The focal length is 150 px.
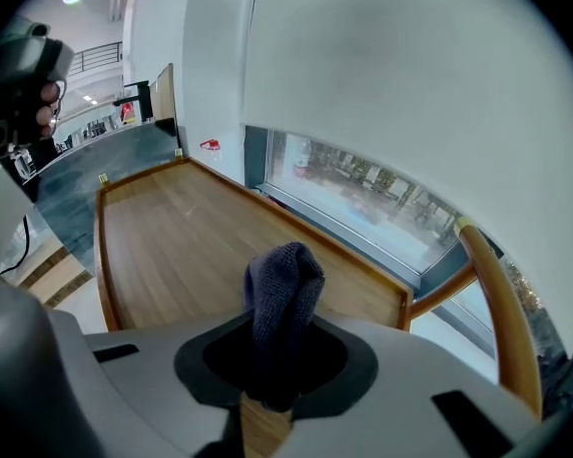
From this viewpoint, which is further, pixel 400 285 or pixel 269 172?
pixel 269 172

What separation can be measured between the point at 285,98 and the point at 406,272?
728 millimetres

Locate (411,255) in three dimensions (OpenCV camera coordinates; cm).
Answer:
(56.0, 11.6, 56.0)

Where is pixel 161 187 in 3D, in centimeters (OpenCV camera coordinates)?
(-29.5, -10.0, 28.9)

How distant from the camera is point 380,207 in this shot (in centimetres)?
72.5

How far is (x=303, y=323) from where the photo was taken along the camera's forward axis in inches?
2.99

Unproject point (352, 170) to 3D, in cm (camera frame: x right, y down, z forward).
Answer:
(34.9, -31.2, 74.0)

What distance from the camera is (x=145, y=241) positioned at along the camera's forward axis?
0.181 m

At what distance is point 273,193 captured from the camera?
0.746m

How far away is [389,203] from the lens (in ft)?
2.242

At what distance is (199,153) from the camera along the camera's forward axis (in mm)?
472

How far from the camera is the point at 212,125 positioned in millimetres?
454

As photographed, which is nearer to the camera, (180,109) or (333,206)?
(180,109)

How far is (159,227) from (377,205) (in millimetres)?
880

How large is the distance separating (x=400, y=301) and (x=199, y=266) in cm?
28.7

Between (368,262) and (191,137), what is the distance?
61.9cm

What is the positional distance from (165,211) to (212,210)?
0.307 feet

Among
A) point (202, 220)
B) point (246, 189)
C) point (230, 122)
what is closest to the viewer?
point (202, 220)

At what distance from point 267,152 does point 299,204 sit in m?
0.303

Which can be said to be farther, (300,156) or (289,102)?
(300,156)

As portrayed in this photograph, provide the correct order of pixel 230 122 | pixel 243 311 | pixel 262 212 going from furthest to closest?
pixel 230 122 > pixel 262 212 > pixel 243 311

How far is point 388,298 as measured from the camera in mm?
182

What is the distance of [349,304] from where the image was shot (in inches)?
6.76
